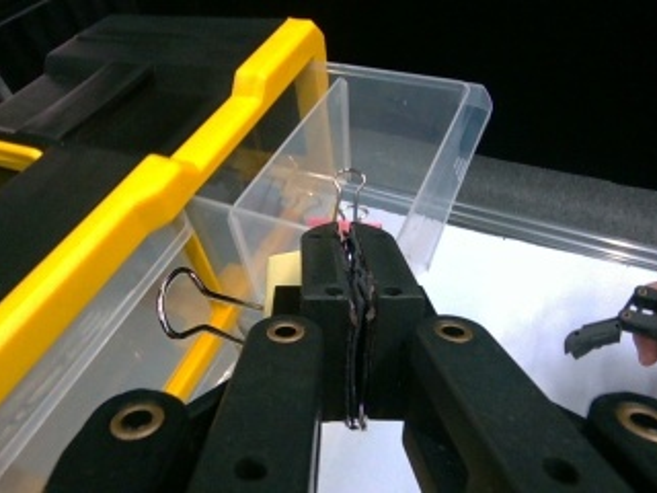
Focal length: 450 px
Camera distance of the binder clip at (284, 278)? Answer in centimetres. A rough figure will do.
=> Approximately 11 cm
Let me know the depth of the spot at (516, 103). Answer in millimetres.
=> Approximately 1196 mm
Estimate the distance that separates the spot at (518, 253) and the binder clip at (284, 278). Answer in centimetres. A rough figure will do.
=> Approximately 47 cm
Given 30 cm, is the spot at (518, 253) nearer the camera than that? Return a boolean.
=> False
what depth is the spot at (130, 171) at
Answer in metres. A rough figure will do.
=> Approximately 0.17 m
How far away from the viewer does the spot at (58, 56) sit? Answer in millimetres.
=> Approximately 250 mm
